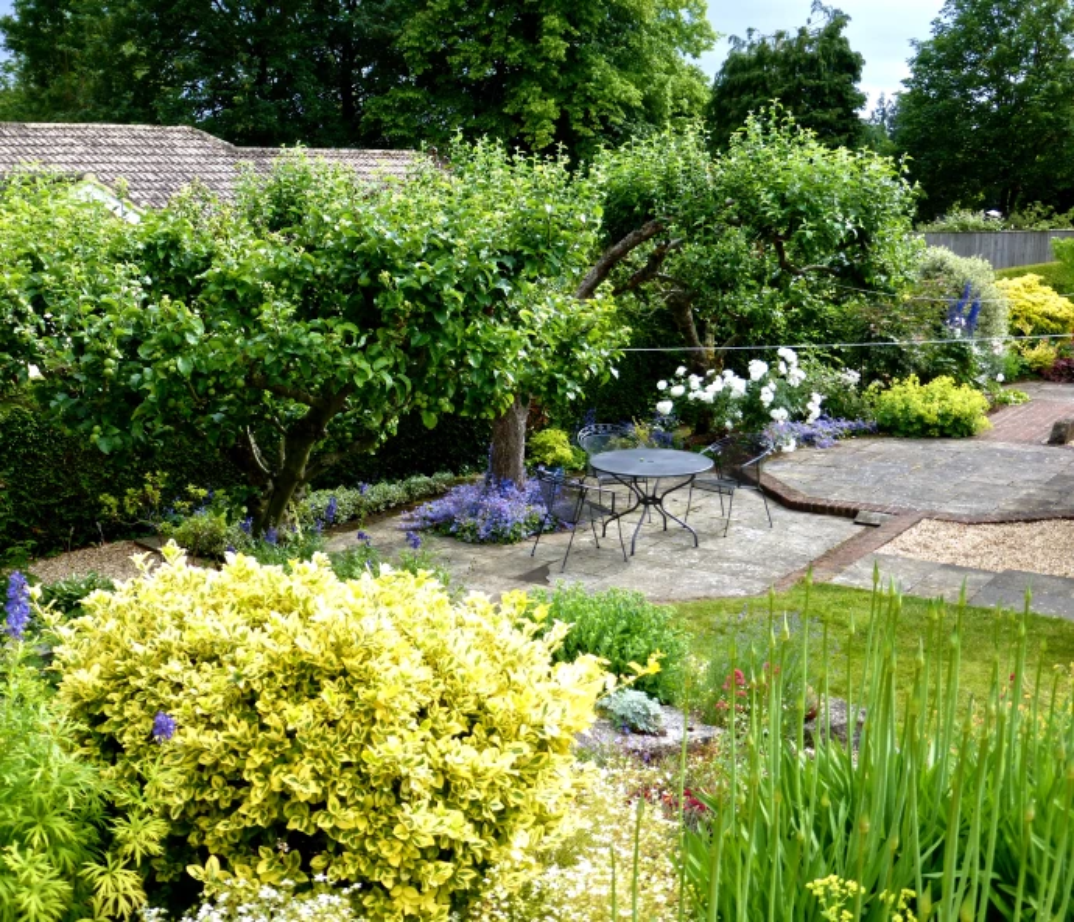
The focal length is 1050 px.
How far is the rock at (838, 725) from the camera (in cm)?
453.1
